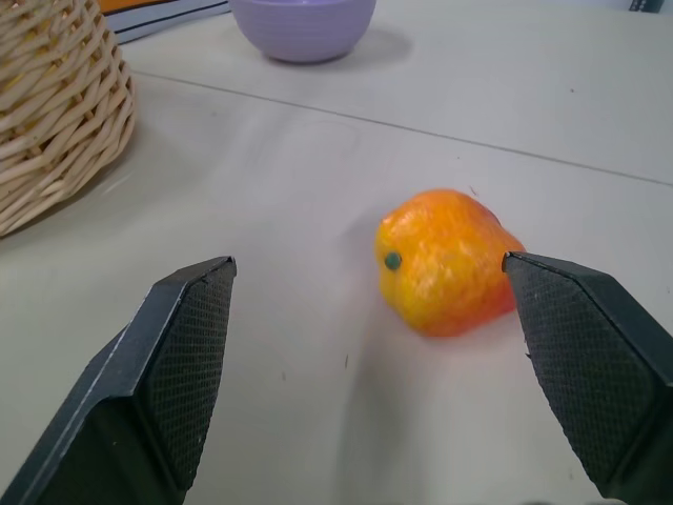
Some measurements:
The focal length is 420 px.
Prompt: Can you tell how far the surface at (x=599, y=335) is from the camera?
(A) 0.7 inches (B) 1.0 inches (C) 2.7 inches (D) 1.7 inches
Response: C

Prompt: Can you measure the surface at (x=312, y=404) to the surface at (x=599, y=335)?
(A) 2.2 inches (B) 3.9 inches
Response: B

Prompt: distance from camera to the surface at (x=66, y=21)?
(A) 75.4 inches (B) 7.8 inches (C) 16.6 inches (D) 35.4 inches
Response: B

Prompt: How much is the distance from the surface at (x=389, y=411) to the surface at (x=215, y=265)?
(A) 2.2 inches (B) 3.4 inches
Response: B

